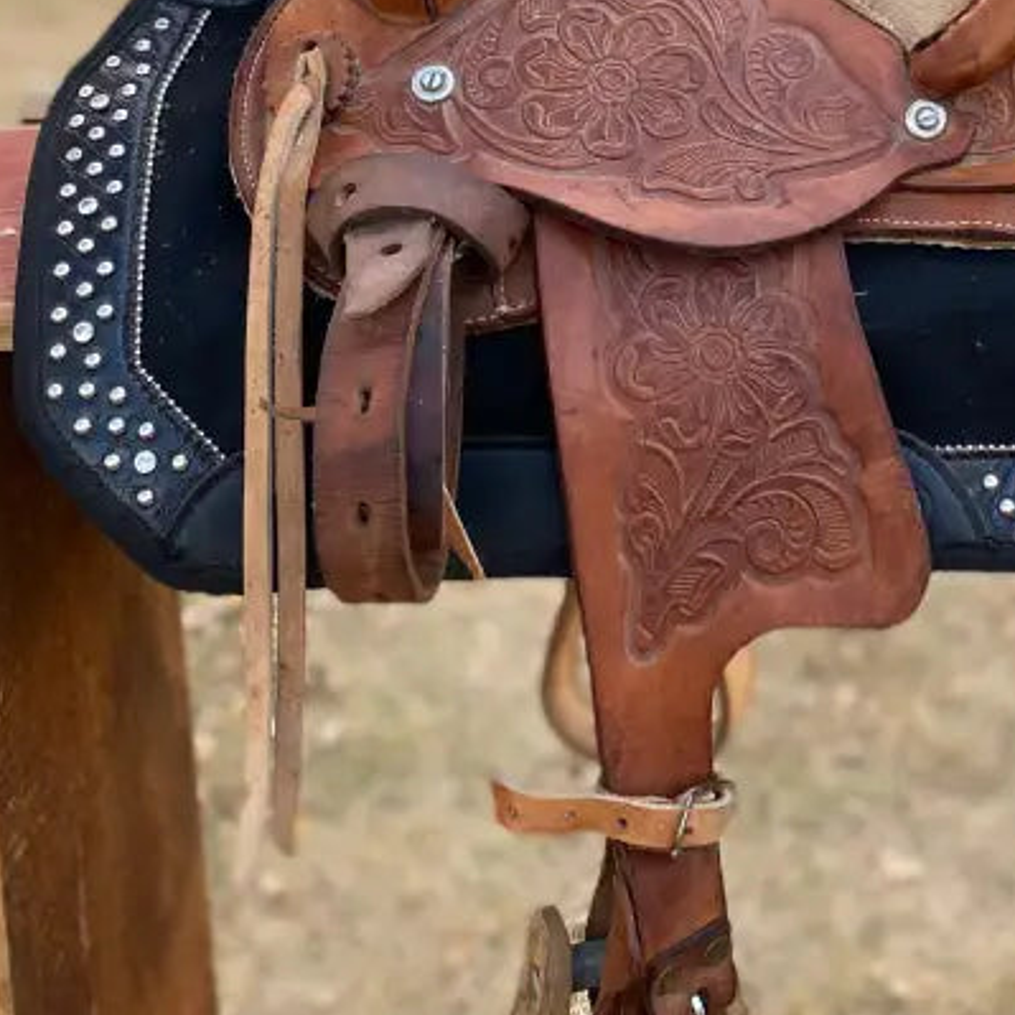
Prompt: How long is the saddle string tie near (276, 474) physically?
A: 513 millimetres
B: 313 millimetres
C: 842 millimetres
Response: B

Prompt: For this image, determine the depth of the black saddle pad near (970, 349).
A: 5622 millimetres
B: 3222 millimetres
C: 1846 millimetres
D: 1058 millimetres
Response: D

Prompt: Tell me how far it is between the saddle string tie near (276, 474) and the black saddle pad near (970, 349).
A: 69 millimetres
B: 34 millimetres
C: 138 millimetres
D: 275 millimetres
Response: D

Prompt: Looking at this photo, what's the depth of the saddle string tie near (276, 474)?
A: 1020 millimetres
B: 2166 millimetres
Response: A

